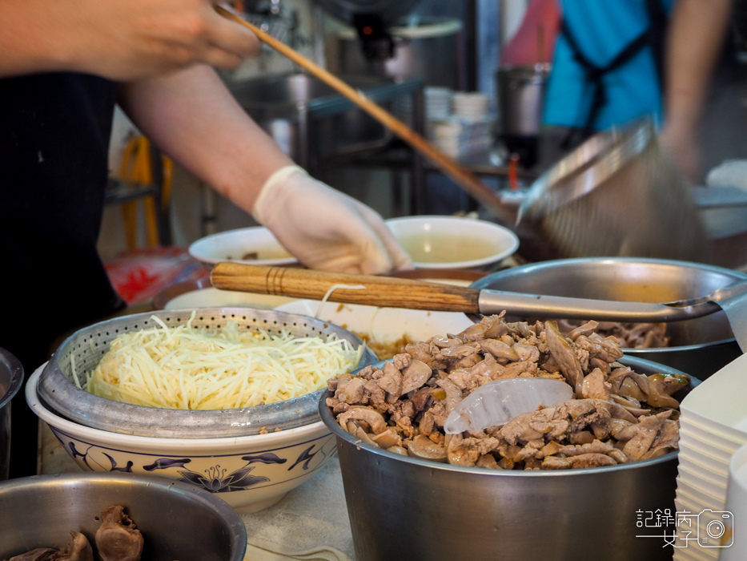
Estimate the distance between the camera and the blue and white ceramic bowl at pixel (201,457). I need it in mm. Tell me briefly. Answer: Close to 679 mm.
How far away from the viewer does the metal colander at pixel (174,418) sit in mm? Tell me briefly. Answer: Approximately 677 mm.
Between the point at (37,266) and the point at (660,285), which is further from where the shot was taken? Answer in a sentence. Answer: That would be the point at (37,266).
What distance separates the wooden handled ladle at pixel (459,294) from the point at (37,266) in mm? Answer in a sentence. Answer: My estimate is 489 mm.
